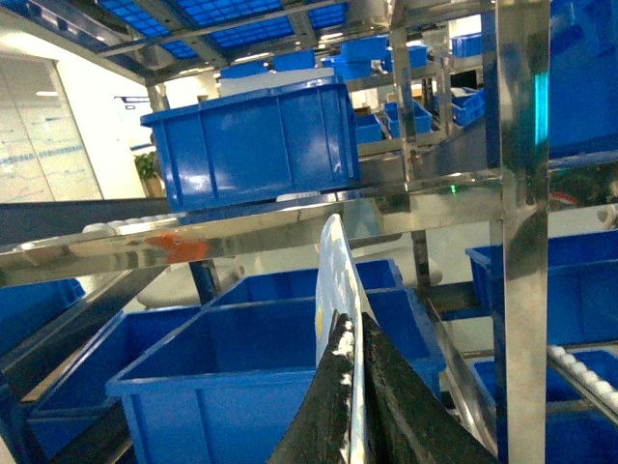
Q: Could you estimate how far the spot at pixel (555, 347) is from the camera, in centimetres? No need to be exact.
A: approx. 80 centimetres
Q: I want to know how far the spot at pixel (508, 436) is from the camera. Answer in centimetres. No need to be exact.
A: approx. 41 centimetres
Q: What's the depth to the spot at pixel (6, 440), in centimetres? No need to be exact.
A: approx. 50 centimetres
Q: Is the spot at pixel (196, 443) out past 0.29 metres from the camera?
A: yes
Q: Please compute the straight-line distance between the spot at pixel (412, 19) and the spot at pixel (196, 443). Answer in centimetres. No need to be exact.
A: approx. 96 centimetres
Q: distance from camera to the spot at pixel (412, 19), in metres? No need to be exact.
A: approx. 0.90 metres
